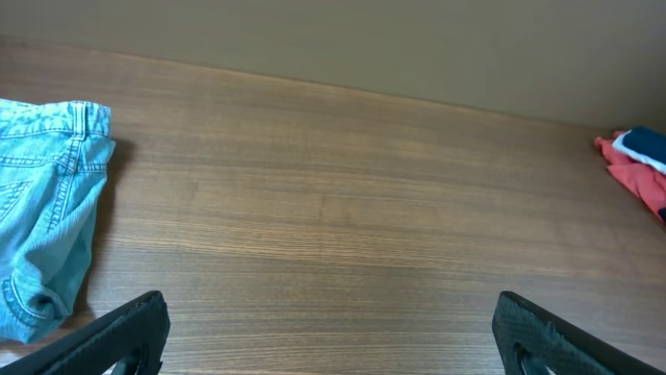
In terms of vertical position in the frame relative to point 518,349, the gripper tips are further up.
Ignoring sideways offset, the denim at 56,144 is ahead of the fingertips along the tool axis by 27.7 cm.
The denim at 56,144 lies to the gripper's left.
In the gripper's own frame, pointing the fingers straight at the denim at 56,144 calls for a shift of 30.3 cm left and 4.5 cm down.
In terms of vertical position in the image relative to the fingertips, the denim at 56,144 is further up.
